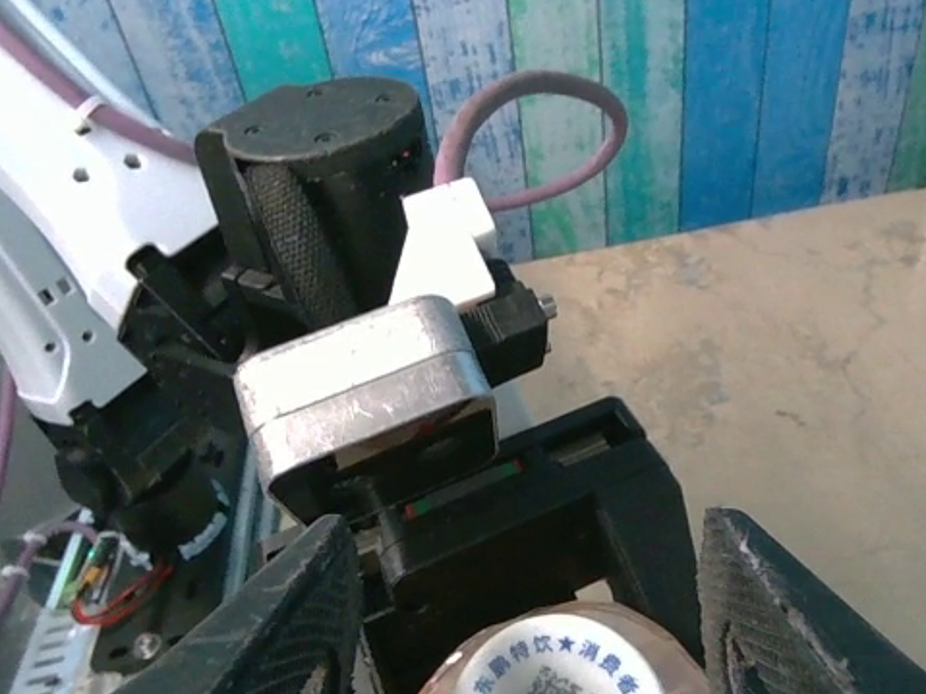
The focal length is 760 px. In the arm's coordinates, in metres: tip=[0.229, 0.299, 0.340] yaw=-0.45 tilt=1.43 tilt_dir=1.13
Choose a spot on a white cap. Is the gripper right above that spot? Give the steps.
White cap: at (559, 685)
Going straight down, the gripper lands at: (540, 630)
Error right in the picture ≈ 0.002 m
Error up in the picture ≈ -0.006 m
Picture right, in the arm's axes = (cos(yaw), sin(yaw)) = (cos(-0.45), sin(-0.45)) = (0.900, -0.435)
Picture up, in the arm's axes = (-sin(yaw), cos(yaw)) = (0.435, 0.900)
Move = error right * picture right + error up * picture up = 0.002 * (0.900, -0.435) + (-0.006) * (0.435, 0.900) = (-0.001, -0.006) m
New position = tip + move = (0.229, 0.299) + (-0.001, -0.006) = (0.228, 0.293) m
Distance to move = sqrt((-0.001)^2 + (-0.006)^2) = 0.006 m
Lined up (within 0.02 m)? 0.006 < 0.02, so yes
